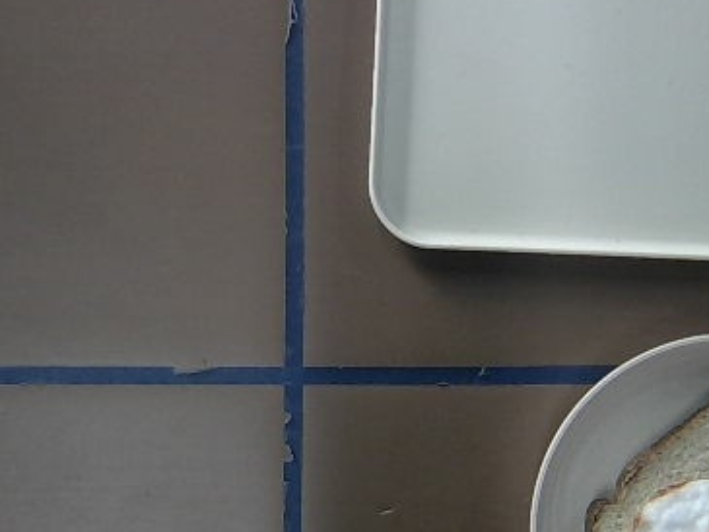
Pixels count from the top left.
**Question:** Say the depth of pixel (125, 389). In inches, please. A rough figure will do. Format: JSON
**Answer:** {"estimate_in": 19}

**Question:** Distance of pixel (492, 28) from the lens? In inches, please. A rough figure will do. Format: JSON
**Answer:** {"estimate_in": 19}

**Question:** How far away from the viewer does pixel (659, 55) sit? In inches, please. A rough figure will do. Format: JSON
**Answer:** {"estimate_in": 19}

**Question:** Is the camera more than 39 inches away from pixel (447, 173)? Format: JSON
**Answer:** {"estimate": false}

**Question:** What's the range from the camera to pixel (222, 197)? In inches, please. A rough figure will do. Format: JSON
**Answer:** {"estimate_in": 19}

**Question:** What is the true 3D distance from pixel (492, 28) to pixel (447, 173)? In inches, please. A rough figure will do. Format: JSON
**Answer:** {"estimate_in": 3}

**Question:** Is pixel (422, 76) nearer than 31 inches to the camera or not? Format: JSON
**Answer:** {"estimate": true}

